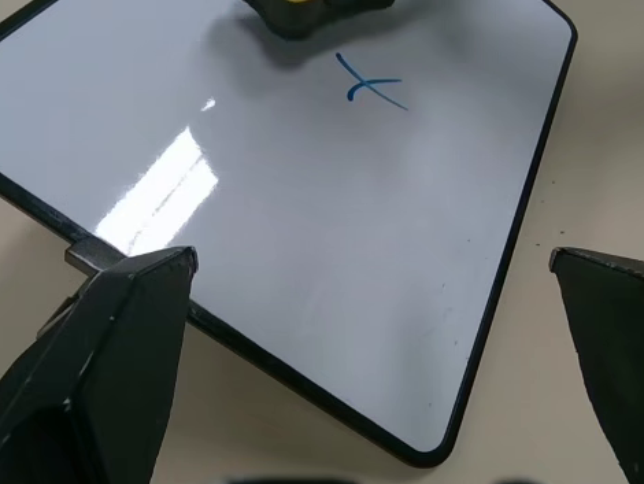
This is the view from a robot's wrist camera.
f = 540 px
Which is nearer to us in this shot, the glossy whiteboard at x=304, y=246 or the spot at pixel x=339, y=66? glossy whiteboard at x=304, y=246
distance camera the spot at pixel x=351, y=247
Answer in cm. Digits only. 19.6
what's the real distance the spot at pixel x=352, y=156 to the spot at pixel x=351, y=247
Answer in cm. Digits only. 3.8
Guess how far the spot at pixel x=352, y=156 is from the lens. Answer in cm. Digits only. 21.0
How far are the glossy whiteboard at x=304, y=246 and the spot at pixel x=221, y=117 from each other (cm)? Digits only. 5.4
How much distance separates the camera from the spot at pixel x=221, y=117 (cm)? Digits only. 18.9
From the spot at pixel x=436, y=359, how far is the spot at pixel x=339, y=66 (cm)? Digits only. 12.5
